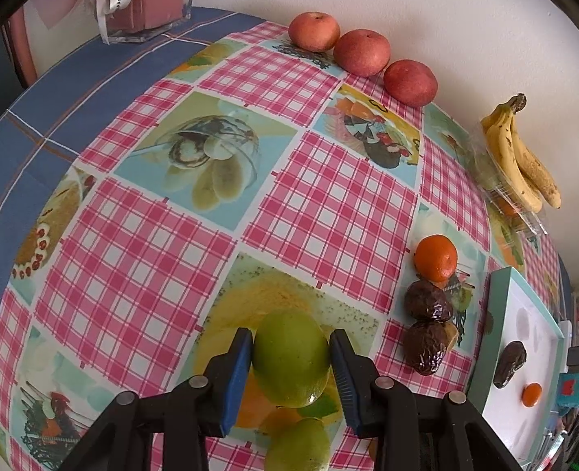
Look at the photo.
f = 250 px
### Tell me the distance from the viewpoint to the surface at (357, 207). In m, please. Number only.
0.203

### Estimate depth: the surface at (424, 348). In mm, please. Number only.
145

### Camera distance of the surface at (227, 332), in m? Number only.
0.143

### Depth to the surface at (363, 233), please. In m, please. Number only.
0.195

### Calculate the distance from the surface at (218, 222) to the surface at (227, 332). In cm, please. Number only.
7.4

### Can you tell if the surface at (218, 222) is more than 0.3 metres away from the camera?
No.

